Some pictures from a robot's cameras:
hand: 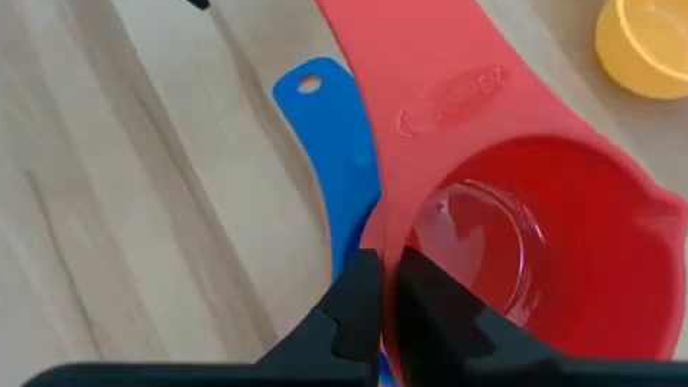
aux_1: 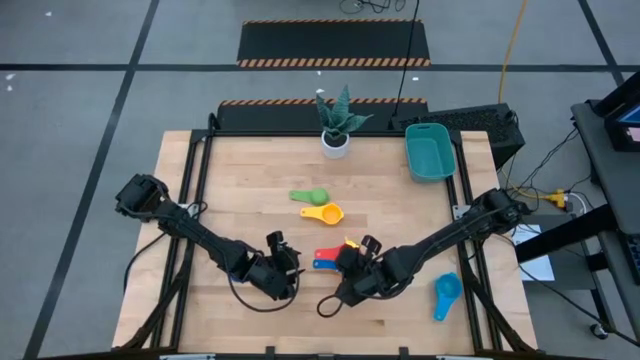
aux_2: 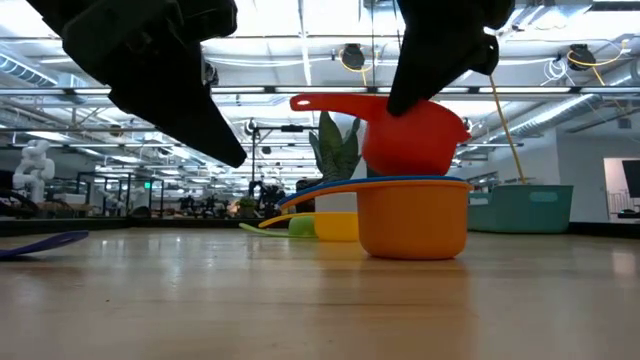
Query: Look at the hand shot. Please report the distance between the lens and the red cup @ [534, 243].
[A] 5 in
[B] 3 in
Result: [A]
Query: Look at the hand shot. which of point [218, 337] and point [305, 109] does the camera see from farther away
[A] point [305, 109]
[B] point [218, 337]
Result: [B]
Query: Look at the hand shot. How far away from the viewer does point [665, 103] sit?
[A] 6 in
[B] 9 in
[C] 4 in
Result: [B]
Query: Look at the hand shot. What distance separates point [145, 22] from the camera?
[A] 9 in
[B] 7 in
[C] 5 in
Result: [A]
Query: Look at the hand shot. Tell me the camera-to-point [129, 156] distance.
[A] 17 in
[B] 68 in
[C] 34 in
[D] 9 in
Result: [D]
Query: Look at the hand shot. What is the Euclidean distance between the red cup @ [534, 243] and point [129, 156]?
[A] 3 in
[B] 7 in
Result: [B]
